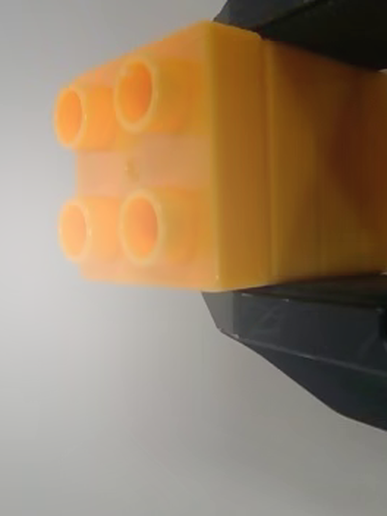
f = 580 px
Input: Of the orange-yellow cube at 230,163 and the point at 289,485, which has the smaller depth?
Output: The orange-yellow cube at 230,163
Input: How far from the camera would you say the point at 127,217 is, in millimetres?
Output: 73 mm
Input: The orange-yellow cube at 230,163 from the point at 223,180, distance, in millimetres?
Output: 2 mm
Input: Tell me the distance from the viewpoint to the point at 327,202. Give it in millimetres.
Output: 77 mm
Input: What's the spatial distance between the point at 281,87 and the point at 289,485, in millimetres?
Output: 79 mm
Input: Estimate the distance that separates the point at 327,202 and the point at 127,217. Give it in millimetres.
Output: 27 mm
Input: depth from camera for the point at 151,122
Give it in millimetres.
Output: 67 mm
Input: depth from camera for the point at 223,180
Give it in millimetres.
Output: 67 mm
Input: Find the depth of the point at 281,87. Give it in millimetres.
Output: 71 mm
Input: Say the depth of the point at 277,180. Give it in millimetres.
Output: 72 mm
